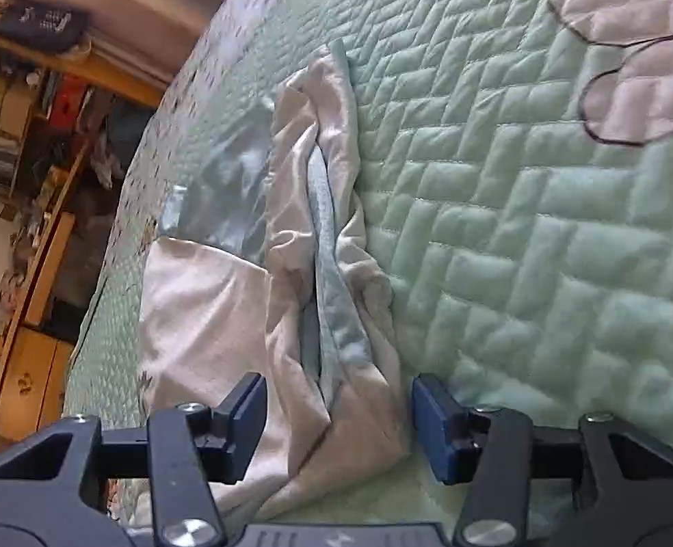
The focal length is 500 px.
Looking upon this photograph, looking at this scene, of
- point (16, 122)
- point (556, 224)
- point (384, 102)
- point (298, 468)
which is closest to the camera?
point (556, 224)

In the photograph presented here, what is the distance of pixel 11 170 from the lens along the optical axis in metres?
2.19

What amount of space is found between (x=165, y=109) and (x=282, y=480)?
138.5cm

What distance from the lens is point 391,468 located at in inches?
5.18

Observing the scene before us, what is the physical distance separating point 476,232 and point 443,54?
9.4 cm

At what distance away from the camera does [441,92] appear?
19.1cm

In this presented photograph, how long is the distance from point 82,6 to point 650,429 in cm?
248.5

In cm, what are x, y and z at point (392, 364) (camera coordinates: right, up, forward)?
(1.6, -2.6, 14.2)

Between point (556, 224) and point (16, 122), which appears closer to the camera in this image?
point (556, 224)

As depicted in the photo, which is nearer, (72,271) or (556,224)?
(556,224)

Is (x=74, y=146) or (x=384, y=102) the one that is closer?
(x=384, y=102)

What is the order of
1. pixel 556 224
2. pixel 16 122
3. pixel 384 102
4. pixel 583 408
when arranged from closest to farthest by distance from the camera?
pixel 583 408 → pixel 556 224 → pixel 384 102 → pixel 16 122

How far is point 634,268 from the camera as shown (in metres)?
0.10

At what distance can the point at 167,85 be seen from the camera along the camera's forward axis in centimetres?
215.2

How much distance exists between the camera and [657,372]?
88 mm

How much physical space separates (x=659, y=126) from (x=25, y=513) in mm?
147

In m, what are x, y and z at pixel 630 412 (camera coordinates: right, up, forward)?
(0.060, -0.029, 0.090)

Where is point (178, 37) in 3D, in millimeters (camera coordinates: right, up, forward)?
(-704, 1044, 2033)

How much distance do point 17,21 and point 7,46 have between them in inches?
4.85

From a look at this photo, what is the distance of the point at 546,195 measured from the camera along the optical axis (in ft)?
0.42

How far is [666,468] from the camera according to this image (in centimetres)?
7.1

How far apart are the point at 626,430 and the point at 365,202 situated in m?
0.14

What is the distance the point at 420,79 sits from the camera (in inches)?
8.21
